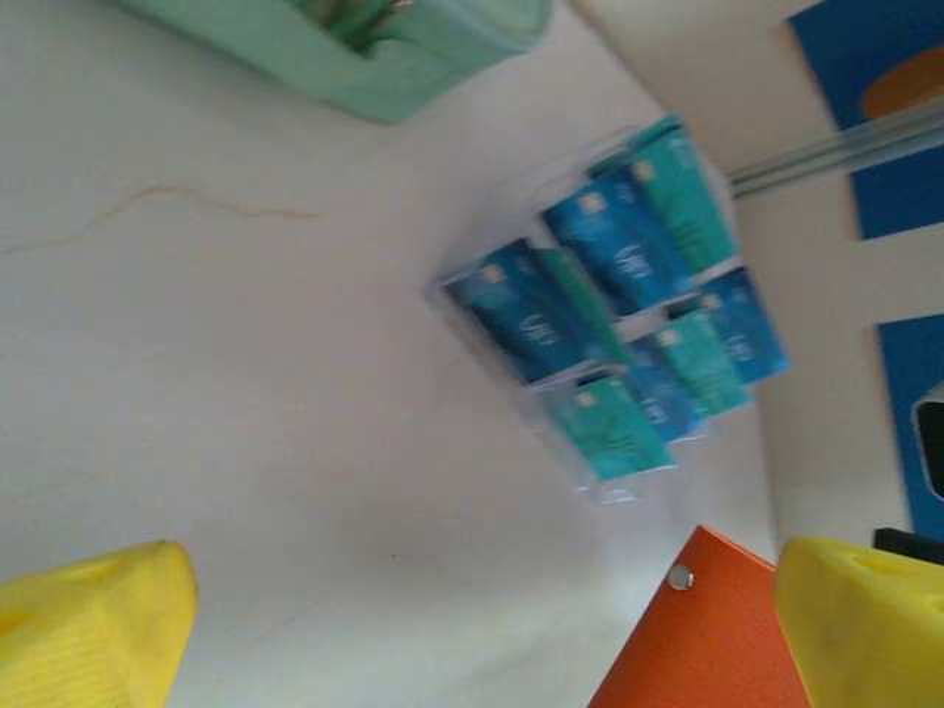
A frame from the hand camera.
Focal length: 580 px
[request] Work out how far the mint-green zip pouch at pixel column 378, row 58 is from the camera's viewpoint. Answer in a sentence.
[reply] I'd estimate 0.222 meters.
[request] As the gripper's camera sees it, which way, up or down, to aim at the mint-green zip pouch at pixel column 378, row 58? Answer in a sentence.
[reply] The answer is up.
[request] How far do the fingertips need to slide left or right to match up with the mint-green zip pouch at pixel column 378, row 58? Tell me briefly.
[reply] Something like 0.039 meters left.
